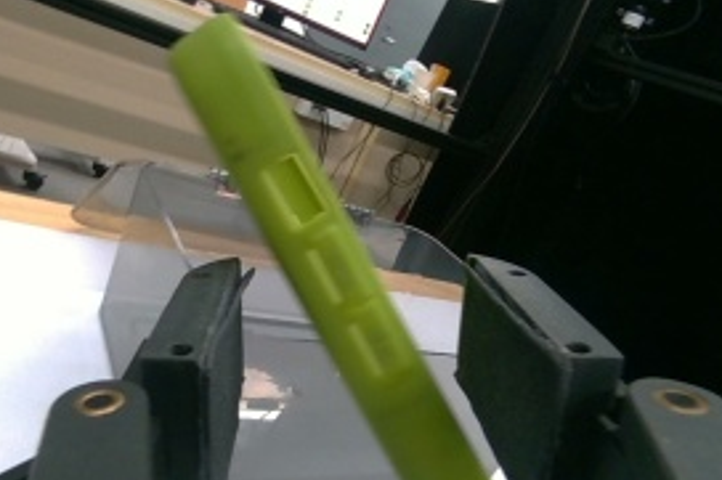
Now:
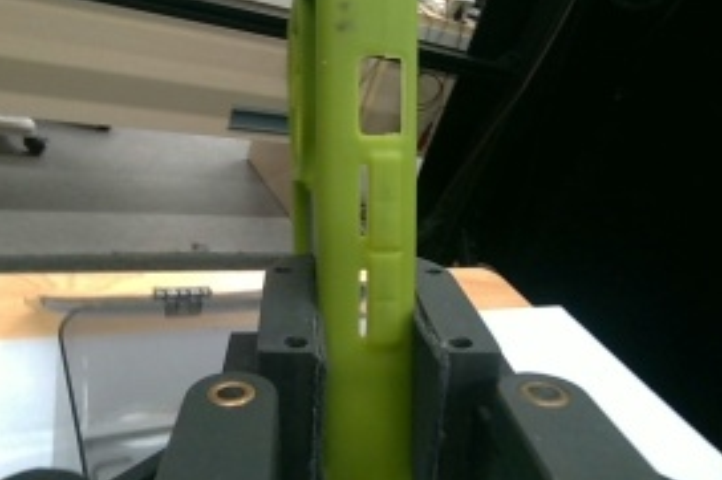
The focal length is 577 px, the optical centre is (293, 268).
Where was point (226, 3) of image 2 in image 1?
hidden
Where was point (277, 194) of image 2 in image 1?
hidden
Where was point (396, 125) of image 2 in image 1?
moved
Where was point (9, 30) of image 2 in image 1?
[38, 61]
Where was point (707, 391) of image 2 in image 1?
hidden
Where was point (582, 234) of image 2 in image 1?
hidden
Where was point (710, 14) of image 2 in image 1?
[656, 119]
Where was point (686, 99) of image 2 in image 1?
[637, 189]
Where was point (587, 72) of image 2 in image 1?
[552, 161]
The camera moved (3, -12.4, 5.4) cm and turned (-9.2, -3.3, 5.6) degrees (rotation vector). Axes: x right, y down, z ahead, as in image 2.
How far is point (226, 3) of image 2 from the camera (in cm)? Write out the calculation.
In image 1: hidden, so can't triangulate
Depth by eye ≈ 101.2 cm
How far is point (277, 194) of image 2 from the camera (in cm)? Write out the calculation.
In image 1: hidden, so can't triangulate
Depth by eye ≈ 206.2 cm
